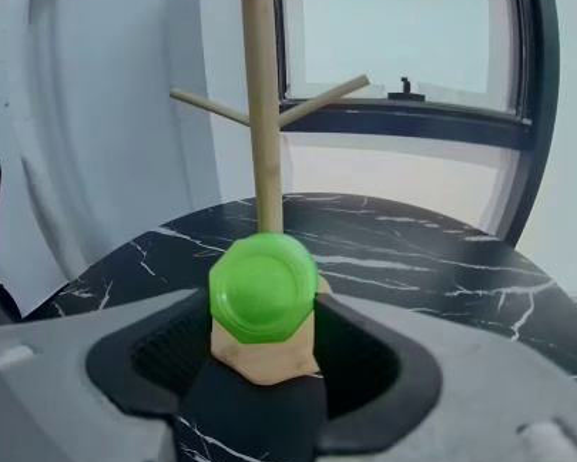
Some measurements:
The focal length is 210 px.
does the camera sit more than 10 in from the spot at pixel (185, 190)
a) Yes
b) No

a

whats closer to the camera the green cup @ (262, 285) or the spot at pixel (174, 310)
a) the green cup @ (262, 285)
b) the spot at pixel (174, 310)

b

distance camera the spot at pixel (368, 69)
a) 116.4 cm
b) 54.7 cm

b

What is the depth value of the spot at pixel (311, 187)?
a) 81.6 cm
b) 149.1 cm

a

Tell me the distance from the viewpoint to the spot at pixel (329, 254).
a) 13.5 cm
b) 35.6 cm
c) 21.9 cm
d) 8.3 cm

b

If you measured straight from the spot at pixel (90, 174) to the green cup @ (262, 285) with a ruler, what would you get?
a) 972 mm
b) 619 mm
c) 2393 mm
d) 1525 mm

a

